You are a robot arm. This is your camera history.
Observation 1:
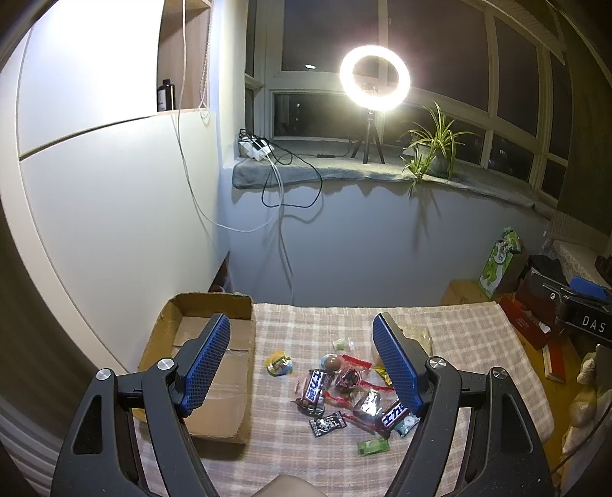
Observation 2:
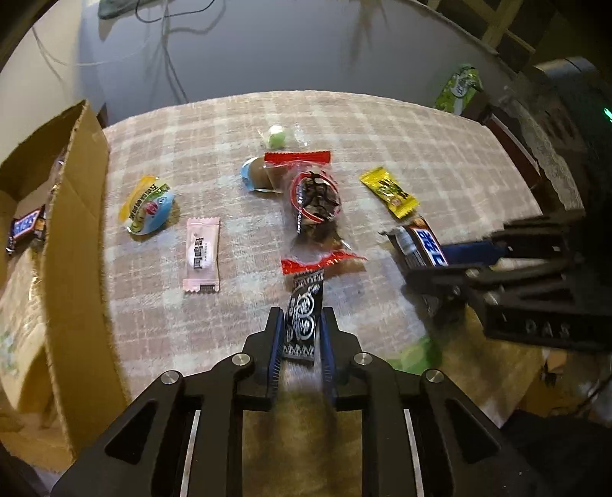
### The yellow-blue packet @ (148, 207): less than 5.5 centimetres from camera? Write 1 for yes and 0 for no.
0

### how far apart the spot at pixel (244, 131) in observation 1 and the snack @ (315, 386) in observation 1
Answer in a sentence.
They're about 89.6 centimetres apart.

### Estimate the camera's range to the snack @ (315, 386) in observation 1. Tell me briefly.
Depth: 30.9 centimetres.

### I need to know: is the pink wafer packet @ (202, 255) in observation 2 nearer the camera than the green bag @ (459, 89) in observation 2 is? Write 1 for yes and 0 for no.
1

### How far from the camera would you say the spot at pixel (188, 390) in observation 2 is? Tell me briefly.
About 6.2 centimetres from the camera.

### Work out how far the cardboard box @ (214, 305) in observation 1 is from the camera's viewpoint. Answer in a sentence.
That's 41.5 centimetres.

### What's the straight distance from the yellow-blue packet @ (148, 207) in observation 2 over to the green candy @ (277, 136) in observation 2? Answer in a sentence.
My estimate is 11.2 centimetres.

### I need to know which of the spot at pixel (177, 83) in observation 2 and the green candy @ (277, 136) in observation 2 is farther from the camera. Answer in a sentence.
That's the spot at pixel (177, 83) in observation 2.

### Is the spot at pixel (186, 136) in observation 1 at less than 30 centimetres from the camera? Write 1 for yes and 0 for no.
0

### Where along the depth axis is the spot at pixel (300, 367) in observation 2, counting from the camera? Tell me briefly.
About 11.7 centimetres from the camera.

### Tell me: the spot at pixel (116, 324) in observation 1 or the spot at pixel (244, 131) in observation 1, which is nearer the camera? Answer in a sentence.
The closer one is the spot at pixel (116, 324) in observation 1.

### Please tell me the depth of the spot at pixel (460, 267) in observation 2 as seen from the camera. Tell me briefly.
Approximately 10.8 centimetres.

